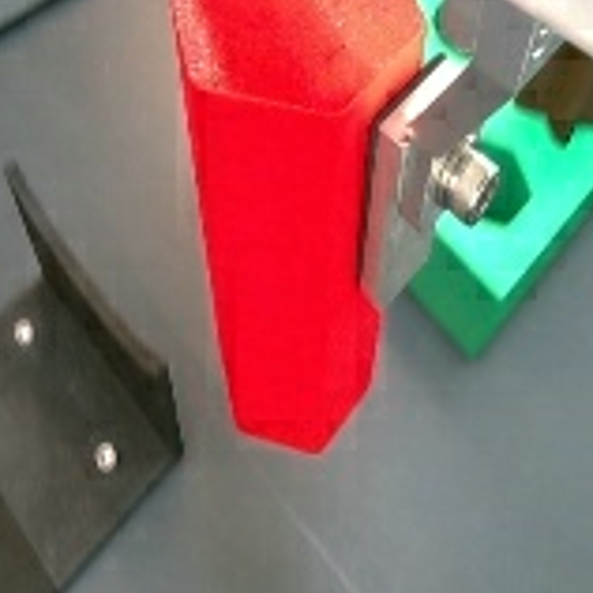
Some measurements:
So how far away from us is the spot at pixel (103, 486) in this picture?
~0.290m
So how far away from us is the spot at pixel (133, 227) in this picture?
~0.367m
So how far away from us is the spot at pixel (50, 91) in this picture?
~0.412m
